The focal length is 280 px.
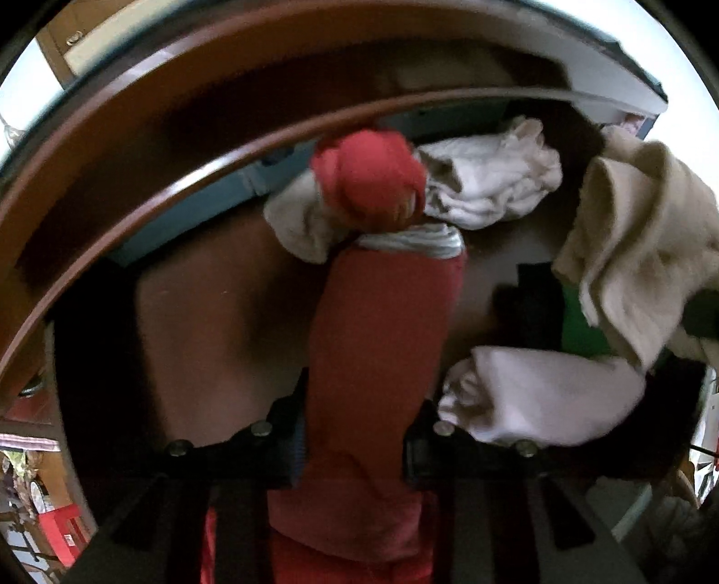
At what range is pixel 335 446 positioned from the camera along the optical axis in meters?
0.087

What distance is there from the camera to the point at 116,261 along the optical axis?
0.153 m

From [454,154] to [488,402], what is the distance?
0.137 metres

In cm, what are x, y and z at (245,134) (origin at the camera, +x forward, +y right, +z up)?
(7.2, -3.5, 5.0)

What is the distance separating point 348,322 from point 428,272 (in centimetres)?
3.9

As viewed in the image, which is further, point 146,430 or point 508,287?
point 508,287

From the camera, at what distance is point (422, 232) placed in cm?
11.5

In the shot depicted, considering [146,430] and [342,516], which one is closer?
[342,516]

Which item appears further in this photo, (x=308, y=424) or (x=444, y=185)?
(x=444, y=185)

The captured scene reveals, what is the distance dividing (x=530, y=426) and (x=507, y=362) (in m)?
0.032

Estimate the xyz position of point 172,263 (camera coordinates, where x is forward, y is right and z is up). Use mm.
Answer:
(175, -140, 23)

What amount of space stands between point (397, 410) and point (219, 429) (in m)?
0.117

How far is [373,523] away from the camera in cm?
7.1

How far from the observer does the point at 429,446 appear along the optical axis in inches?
2.95

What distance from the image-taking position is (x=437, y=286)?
0.111m

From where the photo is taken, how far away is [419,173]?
4.50 inches

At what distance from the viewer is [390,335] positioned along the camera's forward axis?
0.102m

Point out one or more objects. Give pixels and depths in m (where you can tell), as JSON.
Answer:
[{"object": "pale pink garment", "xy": [541, 396]}, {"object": "open brown drawer", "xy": [200, 313], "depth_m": 0.164}]
